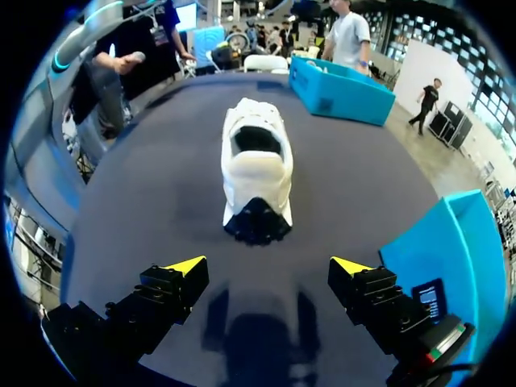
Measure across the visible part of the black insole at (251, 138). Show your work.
Physical size ≈ 4.9 cm
Edges: (234, 137), (277, 141)
Size in pixels = sqrt((277 - 234)^2 + (141 - 137)^2) = 43 px
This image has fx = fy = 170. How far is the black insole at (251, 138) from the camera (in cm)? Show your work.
Distance = focal length * physical size / size in pixels = 170 * 4.9 / 43 = 19.4 cm
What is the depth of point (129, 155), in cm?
31.4
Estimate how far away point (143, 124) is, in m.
0.403
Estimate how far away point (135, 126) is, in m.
0.401
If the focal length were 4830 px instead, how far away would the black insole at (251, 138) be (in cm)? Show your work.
Distance = focal length * physical size / size in pixels = 4830 * 4.9 / 43 = 550.4 cm
